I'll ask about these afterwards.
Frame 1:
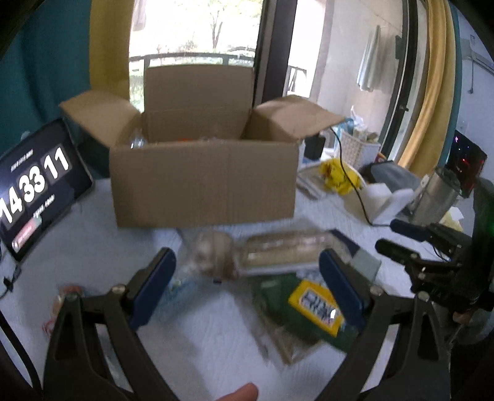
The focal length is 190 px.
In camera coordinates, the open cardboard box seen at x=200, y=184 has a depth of 23 cm.
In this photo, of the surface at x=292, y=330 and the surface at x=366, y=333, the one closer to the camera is the surface at x=366, y=333.
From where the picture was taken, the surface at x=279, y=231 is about 30 cm away.
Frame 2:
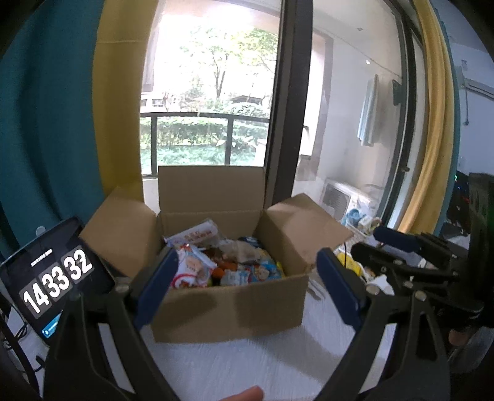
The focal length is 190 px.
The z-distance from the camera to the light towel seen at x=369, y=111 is 124 cm.
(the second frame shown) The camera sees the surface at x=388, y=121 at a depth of 127 cm.
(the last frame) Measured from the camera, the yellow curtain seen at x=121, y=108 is 25 cm away.
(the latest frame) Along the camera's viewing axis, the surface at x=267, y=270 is 36 cm out.
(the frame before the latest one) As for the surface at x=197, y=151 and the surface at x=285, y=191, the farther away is the surface at x=285, y=191.
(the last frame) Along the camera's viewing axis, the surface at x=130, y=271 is 22 cm out.
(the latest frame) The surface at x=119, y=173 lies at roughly 32 cm from the camera.
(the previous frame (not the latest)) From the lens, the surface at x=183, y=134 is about 42 cm away.
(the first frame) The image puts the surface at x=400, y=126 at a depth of 74 cm.
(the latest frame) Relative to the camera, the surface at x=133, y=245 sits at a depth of 27 cm.
